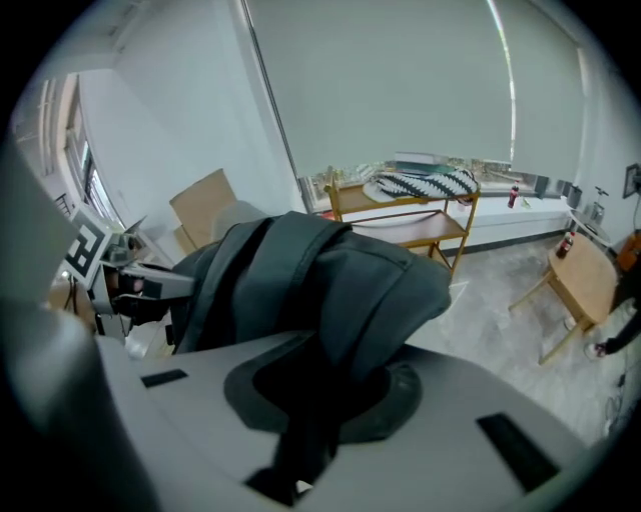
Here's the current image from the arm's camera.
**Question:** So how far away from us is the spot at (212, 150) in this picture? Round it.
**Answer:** 0.68 meters

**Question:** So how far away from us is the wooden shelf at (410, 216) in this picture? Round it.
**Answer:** 0.86 meters

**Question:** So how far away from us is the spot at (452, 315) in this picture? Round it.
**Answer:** 0.74 meters

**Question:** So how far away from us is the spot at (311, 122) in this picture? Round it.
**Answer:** 0.73 meters

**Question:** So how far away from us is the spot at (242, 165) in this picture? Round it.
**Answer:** 0.74 meters

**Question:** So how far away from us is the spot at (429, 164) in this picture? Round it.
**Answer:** 0.45 meters

